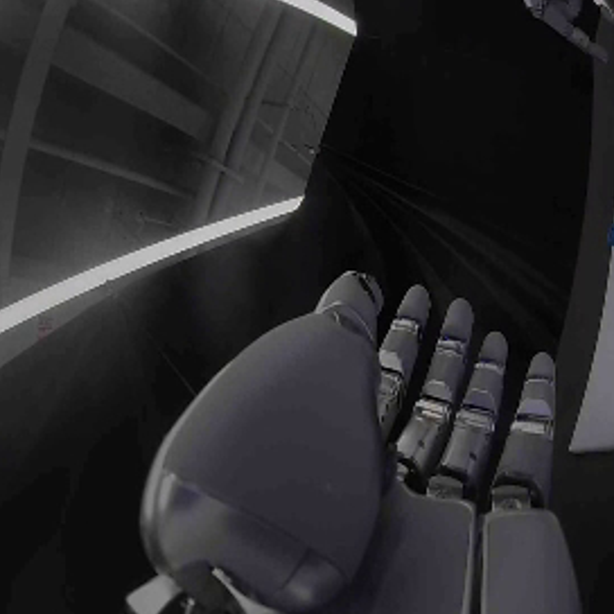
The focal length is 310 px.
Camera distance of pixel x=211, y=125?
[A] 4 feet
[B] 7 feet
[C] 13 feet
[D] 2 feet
[B] 7 feet
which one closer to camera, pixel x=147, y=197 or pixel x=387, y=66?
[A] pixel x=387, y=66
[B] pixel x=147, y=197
[A] pixel x=387, y=66
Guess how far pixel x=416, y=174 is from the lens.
4 feet
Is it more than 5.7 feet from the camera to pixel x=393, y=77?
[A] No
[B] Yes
[A] No
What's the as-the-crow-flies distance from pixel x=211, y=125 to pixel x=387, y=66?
5 feet
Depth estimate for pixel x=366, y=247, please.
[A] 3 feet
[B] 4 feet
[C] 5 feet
[B] 4 feet
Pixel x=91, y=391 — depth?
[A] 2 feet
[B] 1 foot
[A] 2 feet
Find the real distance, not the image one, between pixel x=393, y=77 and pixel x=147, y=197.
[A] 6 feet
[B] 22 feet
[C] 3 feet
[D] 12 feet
[A] 6 feet
